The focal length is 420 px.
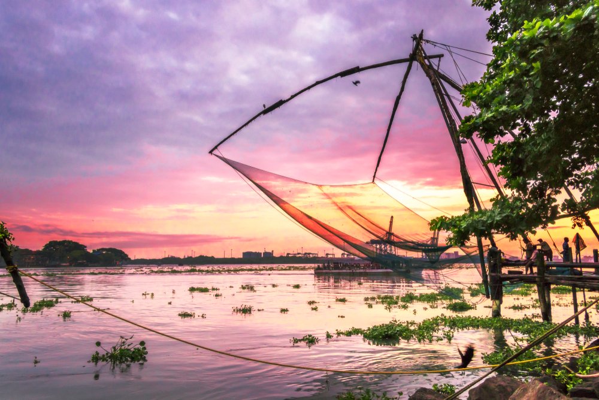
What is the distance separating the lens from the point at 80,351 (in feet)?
40.3

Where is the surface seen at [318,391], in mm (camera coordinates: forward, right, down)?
(8219, 366, 3717)

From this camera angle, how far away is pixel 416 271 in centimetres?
1208

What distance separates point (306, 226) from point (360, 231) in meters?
1.61

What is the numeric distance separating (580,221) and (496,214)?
78.2 inches

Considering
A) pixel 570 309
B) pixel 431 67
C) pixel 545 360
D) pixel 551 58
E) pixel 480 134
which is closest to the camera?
pixel 551 58

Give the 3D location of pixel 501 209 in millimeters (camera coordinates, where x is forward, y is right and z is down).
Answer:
(8398, 3994, 190)

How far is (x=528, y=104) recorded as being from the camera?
604 centimetres

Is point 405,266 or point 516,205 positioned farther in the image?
point 405,266

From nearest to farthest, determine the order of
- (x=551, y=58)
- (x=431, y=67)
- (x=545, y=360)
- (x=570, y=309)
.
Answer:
(x=551, y=58), (x=545, y=360), (x=431, y=67), (x=570, y=309)

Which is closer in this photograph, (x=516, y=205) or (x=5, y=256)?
(x=5, y=256)

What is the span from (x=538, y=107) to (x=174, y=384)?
865 centimetres

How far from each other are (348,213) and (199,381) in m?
5.99

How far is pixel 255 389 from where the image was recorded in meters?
8.59

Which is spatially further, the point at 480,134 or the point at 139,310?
the point at 139,310

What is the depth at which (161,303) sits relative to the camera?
82.2ft

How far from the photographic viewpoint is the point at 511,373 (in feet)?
29.4

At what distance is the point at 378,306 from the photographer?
23094mm

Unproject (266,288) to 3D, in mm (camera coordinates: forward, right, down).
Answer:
(39438, -3038, 8194)

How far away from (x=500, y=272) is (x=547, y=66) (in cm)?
1210

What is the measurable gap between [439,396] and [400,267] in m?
5.35

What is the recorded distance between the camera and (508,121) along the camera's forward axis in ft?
21.7

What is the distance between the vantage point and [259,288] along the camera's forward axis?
129ft
